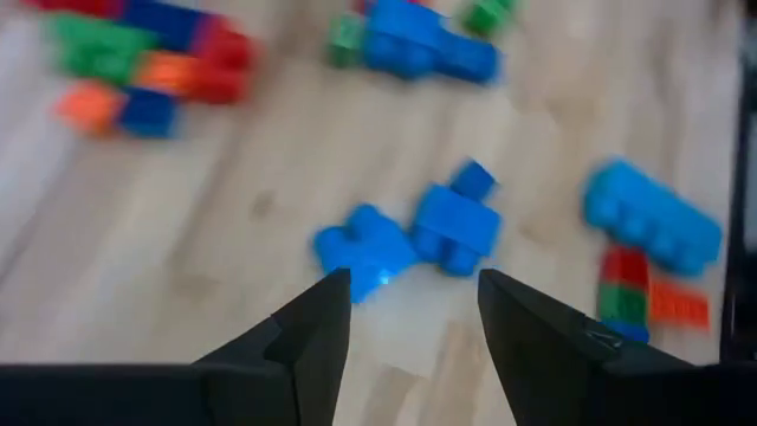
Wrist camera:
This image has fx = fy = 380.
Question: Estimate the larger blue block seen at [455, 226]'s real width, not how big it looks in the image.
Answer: Just about 2.6 inches.

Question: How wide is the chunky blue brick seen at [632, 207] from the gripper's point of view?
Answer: That'd be about 2.5 inches.

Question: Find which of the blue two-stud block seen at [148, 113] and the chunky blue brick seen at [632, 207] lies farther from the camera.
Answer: That's the chunky blue brick.

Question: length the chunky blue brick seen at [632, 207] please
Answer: Best guess, 5.3 inches.

